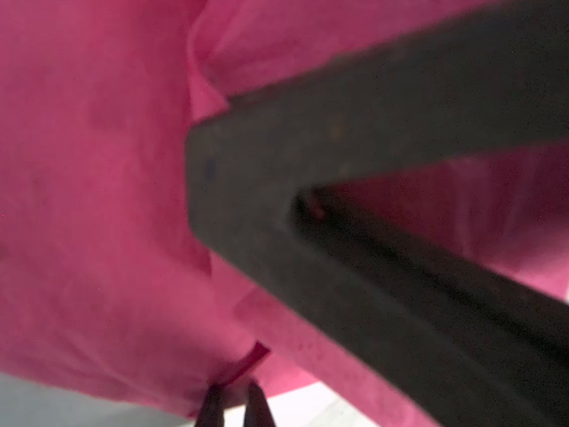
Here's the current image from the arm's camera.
Tell me the distance between the camera and the surface at (9, 311). (Unit: cm)
Answer:
Measured from the camera, the surface at (9, 311) is 5.6 centimeters away.
how far away is the surface at (9, 311) from the surface at (174, 322)
(Unit: cm)
Answer:
Measured in 3D, the distance from the surface at (174, 322) to the surface at (9, 311) is 3.3 centimeters.
Range to the surface at (180, 359)? (Unit: cm)
Answer:
The surface at (180, 359) sits 8.1 centimeters from the camera.
